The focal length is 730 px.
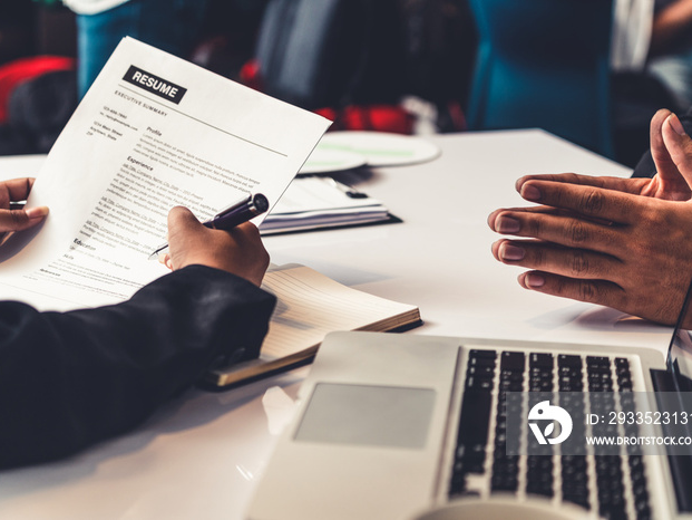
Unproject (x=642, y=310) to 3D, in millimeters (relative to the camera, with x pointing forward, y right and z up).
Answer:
(696, 281, -48)

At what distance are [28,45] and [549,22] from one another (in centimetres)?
290

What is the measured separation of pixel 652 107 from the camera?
2.45 m

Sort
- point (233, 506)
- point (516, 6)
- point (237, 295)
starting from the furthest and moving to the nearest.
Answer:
point (516, 6)
point (237, 295)
point (233, 506)

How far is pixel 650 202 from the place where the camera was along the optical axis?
695mm

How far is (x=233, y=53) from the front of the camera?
8.87 feet

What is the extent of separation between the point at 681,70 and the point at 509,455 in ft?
9.50

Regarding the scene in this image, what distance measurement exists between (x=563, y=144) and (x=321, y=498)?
1.16 m

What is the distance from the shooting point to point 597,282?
0.71 metres

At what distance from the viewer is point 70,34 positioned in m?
3.67

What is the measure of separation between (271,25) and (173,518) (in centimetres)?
200

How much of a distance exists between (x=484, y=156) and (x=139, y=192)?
2.53 feet

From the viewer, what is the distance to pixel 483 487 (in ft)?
1.32

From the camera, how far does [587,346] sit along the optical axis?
0.58 metres

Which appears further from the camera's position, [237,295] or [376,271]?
[376,271]

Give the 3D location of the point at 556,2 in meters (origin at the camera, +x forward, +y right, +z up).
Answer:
(1.93, 0.56, 0.68)

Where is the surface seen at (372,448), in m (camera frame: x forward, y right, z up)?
(0.44, 0.02, -0.11)

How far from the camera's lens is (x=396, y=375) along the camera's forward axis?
534 mm

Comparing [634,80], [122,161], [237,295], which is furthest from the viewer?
[634,80]

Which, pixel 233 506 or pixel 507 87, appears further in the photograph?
pixel 507 87

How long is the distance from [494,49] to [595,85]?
0.30m

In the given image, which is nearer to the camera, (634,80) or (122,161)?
(122,161)

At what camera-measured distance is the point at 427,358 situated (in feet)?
1.83
